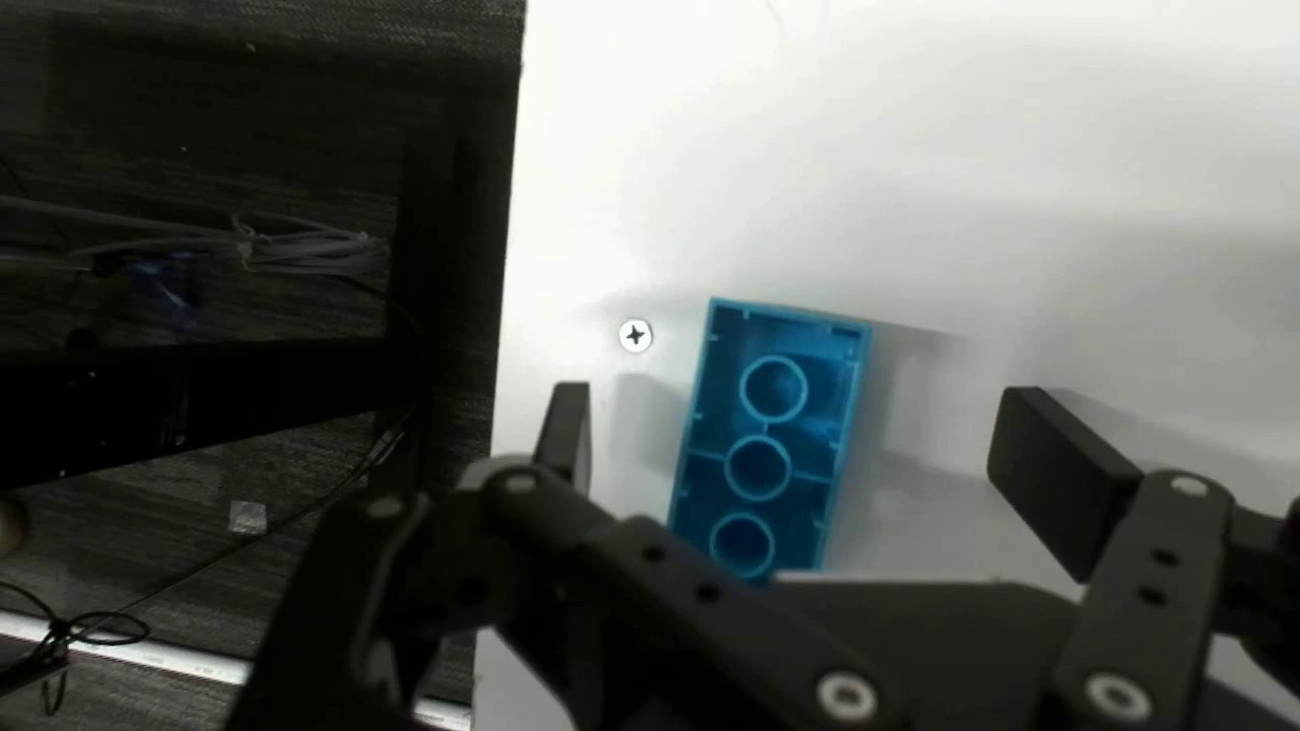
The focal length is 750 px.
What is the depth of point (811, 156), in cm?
16.5
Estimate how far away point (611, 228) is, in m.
0.174
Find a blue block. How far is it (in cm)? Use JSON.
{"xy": [783, 356], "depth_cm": 15.2}
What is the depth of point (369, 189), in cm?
102.6
